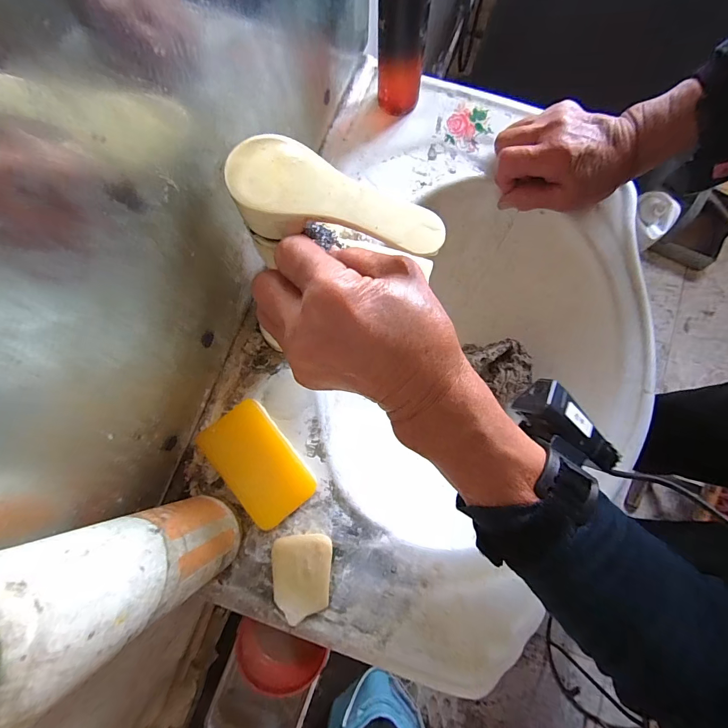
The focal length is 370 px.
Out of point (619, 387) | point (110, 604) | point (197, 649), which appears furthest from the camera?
point (197, 649)

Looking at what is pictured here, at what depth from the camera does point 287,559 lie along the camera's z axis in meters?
0.306

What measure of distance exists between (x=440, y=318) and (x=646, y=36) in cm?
110.6

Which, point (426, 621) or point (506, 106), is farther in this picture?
point (506, 106)

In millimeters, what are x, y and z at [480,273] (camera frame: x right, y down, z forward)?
(151, -117, 487)

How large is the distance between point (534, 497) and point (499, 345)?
23.3 cm

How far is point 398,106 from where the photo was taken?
16.24 inches

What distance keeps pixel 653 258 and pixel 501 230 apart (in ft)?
3.599

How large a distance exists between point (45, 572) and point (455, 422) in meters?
0.193

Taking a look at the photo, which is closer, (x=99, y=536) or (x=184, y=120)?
(x=99, y=536)

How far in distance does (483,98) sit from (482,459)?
422 mm

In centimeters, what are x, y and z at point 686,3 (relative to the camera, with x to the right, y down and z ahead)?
(65.2, -72.8, 75.6)

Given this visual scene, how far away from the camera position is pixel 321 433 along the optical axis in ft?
1.126

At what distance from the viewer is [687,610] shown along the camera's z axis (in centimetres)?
20.5

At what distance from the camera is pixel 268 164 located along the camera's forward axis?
8.66 inches

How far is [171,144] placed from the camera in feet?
0.770

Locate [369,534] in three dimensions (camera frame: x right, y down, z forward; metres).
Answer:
(0.004, 0.150, 0.329)

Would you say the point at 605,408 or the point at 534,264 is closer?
the point at 605,408

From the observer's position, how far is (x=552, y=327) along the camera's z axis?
0.446m

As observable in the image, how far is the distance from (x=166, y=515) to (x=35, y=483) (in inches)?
2.80

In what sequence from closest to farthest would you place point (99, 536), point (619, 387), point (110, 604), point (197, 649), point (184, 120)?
point (110, 604), point (99, 536), point (184, 120), point (619, 387), point (197, 649)

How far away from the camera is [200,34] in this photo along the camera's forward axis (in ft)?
1.381

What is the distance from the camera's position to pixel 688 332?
1184mm
